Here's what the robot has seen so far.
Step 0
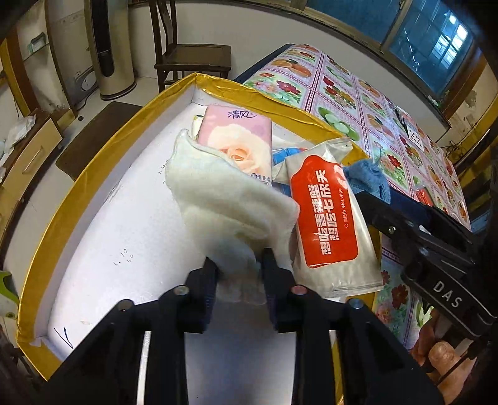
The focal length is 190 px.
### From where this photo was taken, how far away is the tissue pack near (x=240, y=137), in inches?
5.1

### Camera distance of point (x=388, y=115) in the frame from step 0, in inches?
15.1

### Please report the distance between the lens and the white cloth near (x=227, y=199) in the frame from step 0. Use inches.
4.3

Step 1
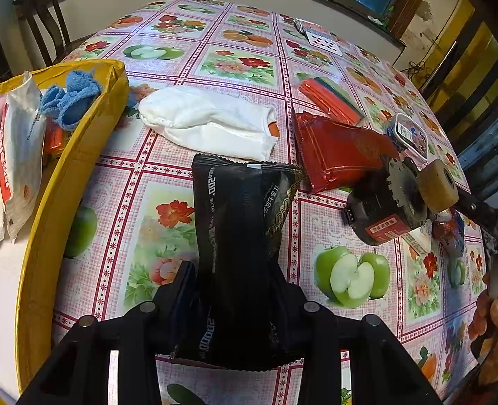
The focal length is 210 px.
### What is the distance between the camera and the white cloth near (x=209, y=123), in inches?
6.3

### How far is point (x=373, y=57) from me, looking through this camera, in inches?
18.2

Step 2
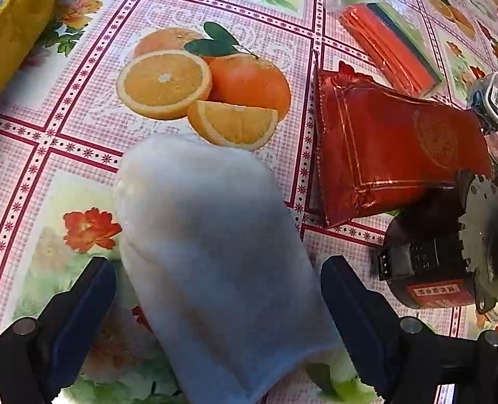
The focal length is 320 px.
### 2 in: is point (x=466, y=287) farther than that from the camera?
Yes.

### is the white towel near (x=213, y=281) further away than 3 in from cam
Yes.

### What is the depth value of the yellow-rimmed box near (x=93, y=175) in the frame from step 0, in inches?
4.4

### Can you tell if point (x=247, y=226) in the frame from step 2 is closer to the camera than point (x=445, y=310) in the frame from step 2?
Yes.

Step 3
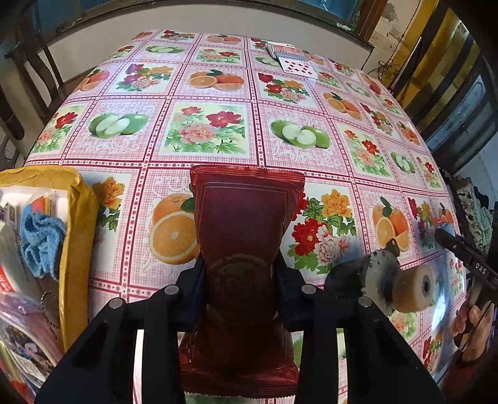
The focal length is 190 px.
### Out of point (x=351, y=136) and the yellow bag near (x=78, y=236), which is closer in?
yellow bag near (x=78, y=236)

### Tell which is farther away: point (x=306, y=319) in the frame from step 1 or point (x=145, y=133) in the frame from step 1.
point (x=145, y=133) in the frame from step 1

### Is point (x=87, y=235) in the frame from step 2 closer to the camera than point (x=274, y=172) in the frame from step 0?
Yes.

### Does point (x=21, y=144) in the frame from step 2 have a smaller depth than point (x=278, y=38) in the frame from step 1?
Yes.

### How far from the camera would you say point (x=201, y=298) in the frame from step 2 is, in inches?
4.5

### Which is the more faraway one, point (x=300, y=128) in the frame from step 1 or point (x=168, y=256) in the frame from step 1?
point (x=300, y=128) in the frame from step 1

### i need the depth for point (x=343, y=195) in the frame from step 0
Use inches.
4.5

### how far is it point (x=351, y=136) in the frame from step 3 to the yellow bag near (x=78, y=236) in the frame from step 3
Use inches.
14.4

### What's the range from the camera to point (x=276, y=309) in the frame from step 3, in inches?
3.2

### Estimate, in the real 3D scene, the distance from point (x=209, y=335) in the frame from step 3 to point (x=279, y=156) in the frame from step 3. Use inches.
7.4

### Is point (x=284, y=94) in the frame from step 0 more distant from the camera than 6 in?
Yes.

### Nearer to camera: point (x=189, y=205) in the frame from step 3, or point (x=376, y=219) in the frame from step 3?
point (x=189, y=205) in the frame from step 3

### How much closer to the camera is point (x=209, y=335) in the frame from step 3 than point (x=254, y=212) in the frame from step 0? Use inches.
1.4

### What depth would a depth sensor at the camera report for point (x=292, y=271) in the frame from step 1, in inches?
5.5

